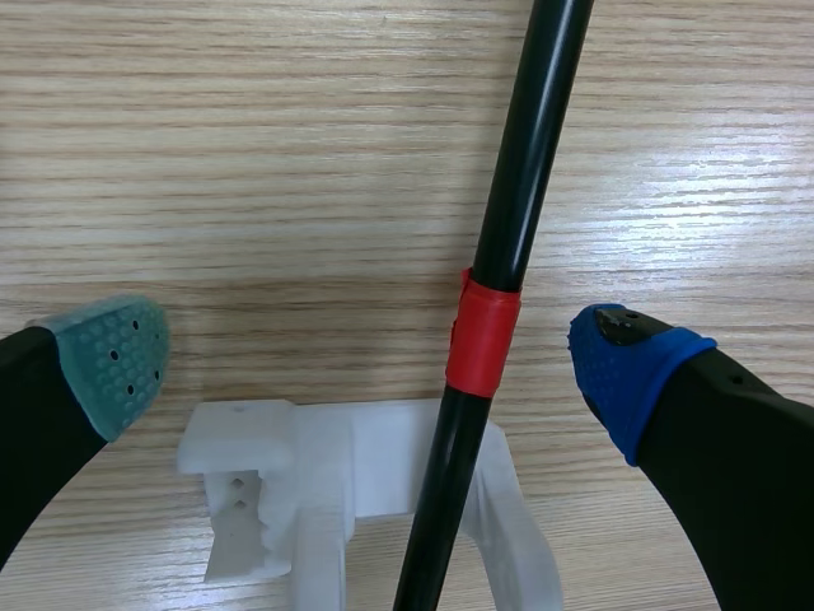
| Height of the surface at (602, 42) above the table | 0 in. |
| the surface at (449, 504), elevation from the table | 2 in. |
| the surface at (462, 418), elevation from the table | 2 in. |
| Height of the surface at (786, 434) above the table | 3 in. |
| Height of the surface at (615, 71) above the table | 0 in. |
